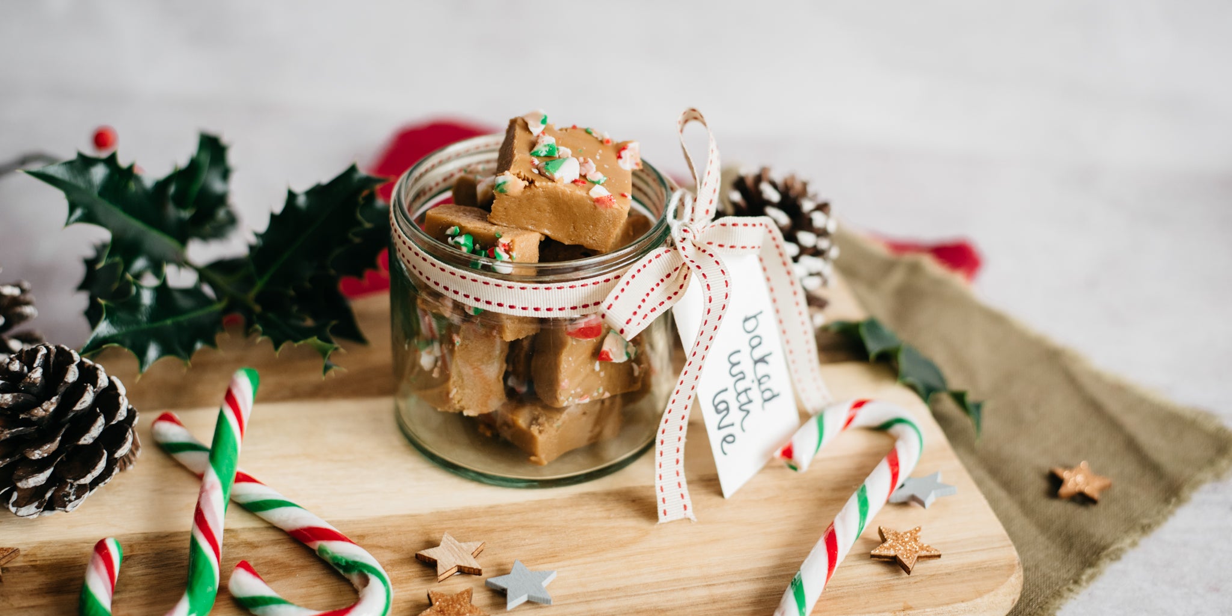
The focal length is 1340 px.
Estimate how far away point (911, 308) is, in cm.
56.8
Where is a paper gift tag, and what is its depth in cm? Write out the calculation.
Position in the image: (740, 376)
Opposite edges: (733, 255), (748, 479)
Size in pixels = √((748 − 733)² + (479 − 255)²) = 225 px
Real size ≈ 7.1 cm
Distance = focal length × real size ÷ size in pixels = 1340 × 7.1 ÷ 225 = 42.3 cm
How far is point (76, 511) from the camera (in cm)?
40.3
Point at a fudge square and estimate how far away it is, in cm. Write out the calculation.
Position in the image: (565, 183)
Opposite edges: (498, 158), (630, 204)
Size in pixels = √((630 − 498)² + (204 − 158)²) = 140 px
Real size ≈ 4.0 cm
Distance = focal length × real size ÷ size in pixels = 1340 × 4.0 ÷ 140 = 38.3 cm
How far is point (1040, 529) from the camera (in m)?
0.454
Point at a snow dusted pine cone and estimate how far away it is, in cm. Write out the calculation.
Position in the image: (792, 224)
Opposite edges: (755, 172), (827, 302)
Size in pixels = √((827 − 755)² + (302 − 172)²) = 149 px
Real size ≈ 5.4 cm
Distance = focal length × real size ÷ size in pixels = 1340 × 5.4 ÷ 149 = 48.6 cm
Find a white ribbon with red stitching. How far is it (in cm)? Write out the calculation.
Position in the image: (656, 297)
Opposite edges: (404, 264), (811, 326)
Size in pixels = √((811 − 404)² + (326 − 264)²) = 412 px
Real size ≈ 12.1 cm
Distance = focal length × real size ÷ size in pixels = 1340 × 12.1 ÷ 412 = 39.4 cm
